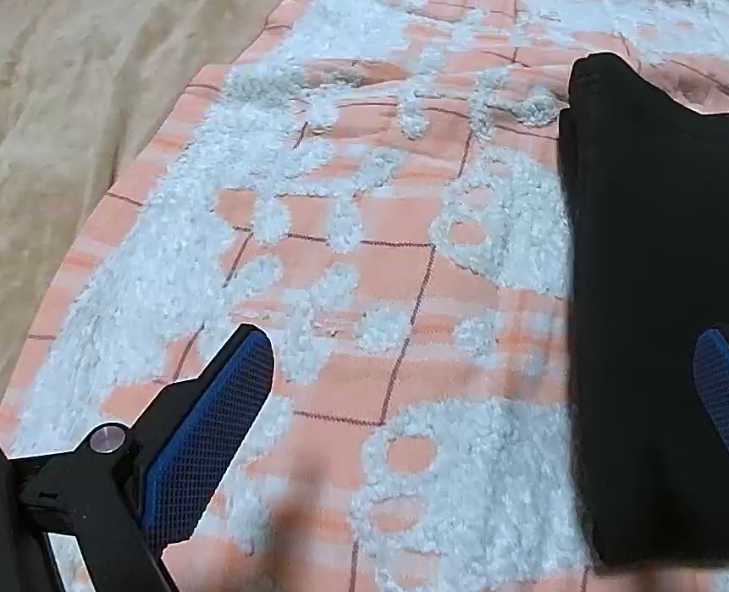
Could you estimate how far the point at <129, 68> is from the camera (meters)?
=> roughly 0.284 m
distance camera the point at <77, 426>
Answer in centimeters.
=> roughly 17.2 cm
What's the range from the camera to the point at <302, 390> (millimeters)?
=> roughly 184 mm
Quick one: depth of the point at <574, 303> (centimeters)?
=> roughly 17.7 cm
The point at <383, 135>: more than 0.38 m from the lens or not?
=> no
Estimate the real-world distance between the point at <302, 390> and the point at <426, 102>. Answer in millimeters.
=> roughly 147 mm
